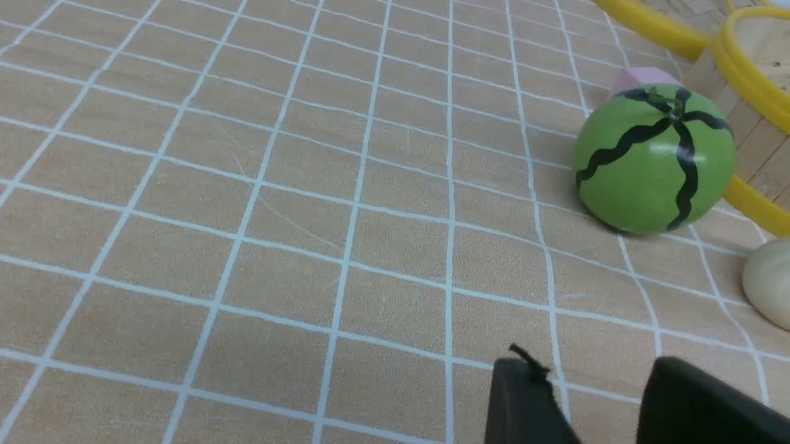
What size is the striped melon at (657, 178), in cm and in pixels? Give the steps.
Real size ≈ 7.2 cm
Opposite edges: (633, 88), (672, 229)
Size in the image = √((672 - 633)² + (229 - 88)²) = 146 px
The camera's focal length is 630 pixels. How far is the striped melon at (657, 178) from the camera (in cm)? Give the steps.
Distance = focal length · real size / size in the image = 630 · 7.2 / 146 = 31.1 cm
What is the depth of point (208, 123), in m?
0.321
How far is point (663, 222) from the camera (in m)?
0.313
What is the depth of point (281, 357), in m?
0.235
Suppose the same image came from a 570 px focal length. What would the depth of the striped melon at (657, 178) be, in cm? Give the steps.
Distance = focal length · real size / size in the image = 570 · 7.2 / 146 = 28.1 cm
